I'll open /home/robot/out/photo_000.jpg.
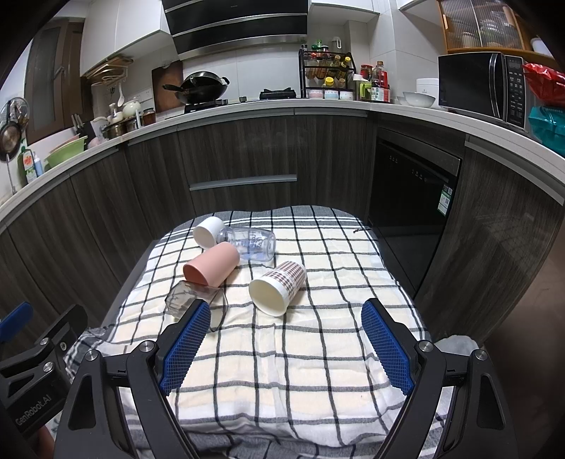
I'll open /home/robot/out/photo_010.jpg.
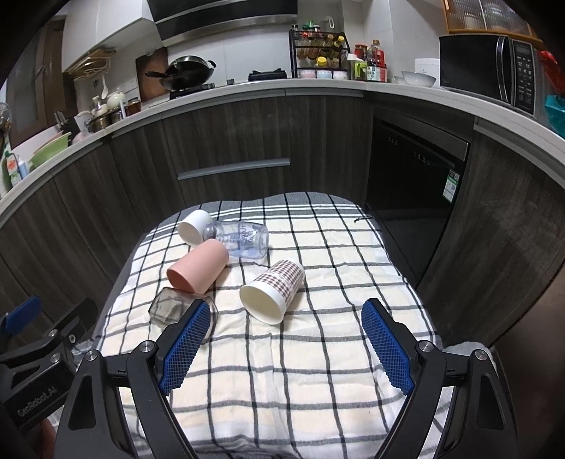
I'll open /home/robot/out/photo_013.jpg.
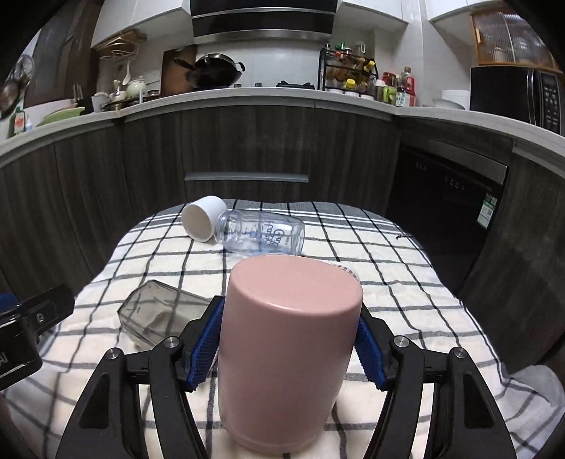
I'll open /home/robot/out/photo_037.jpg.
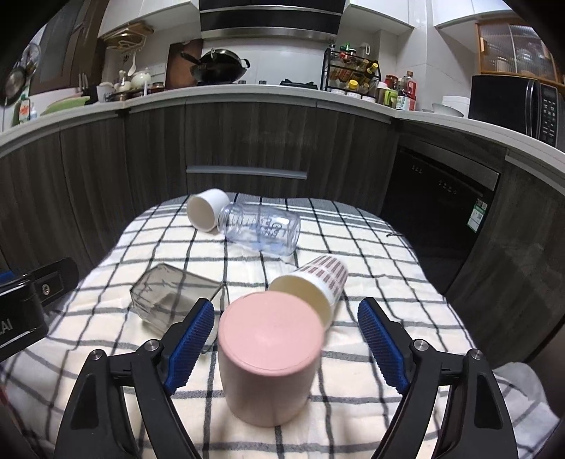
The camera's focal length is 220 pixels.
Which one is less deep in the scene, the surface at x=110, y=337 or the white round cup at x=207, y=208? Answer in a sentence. Between the white round cup at x=207, y=208 and the surface at x=110, y=337, the nearer to the camera turns out to be the surface at x=110, y=337.
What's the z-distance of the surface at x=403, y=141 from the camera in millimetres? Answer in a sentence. Measured from the camera, the surface at x=403, y=141 is 797 mm away.
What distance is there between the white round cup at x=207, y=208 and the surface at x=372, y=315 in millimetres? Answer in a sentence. The Euclidean distance from the white round cup at x=207, y=208 to the surface at x=372, y=315 measures 330 mm.
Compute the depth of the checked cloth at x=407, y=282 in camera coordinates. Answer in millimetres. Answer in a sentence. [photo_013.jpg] The checked cloth at x=407, y=282 appears at a camera distance of 289 mm.
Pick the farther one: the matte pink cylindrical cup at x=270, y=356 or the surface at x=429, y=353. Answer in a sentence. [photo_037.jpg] Of the matte pink cylindrical cup at x=270, y=356 and the surface at x=429, y=353, the one sitting further away is the matte pink cylindrical cup at x=270, y=356.
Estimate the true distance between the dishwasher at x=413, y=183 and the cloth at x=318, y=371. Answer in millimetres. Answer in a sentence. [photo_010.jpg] The 3D distance between the dishwasher at x=413, y=183 and the cloth at x=318, y=371 comes to 675 mm.
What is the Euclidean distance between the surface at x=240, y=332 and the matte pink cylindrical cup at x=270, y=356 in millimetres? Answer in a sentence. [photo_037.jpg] The actual distance between the surface at x=240, y=332 and the matte pink cylindrical cup at x=270, y=356 is close to 21 mm.
